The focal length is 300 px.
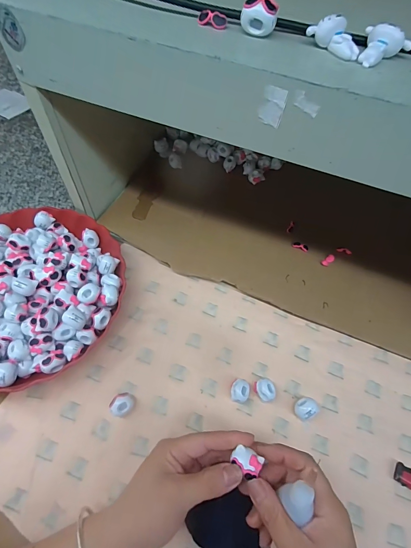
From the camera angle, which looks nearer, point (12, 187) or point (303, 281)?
point (303, 281)

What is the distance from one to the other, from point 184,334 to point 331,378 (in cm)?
19.0

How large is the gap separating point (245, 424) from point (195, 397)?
0.06 metres

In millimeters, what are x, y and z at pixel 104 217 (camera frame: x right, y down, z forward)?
(-153, -85, 455)

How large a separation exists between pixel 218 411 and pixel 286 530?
0.444 ft

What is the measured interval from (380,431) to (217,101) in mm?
382

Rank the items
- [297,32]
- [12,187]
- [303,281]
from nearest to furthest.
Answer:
1. [297,32]
2. [303,281]
3. [12,187]

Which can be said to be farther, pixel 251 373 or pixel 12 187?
pixel 12 187

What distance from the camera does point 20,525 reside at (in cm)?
28.5

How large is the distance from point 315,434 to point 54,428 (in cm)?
28.9

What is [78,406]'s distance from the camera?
0.34m

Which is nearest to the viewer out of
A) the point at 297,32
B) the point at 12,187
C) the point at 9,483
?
the point at 297,32

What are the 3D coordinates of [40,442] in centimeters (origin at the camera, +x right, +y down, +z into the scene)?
(-17.6, 18.0, 32.0)

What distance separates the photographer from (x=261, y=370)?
1.215 feet

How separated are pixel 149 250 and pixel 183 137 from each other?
250 mm

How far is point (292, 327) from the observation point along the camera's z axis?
15.77 inches

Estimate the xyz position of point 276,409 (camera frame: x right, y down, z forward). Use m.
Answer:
(0.082, 0.158, 0.349)

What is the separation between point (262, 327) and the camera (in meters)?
0.40

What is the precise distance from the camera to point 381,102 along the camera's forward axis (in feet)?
0.61

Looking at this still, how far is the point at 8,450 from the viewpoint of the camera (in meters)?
0.32

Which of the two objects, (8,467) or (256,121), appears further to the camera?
(8,467)

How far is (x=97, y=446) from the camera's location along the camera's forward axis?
1.057ft

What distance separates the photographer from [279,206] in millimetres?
480
